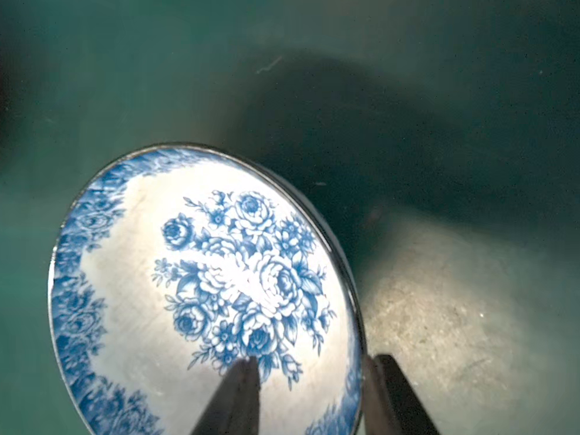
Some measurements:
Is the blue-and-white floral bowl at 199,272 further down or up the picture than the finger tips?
In the picture, the blue-and-white floral bowl at 199,272 appears further up.

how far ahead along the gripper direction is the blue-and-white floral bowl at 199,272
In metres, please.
It's 0.063 metres.

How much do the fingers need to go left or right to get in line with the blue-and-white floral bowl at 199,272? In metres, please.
Just about 0.047 metres left.

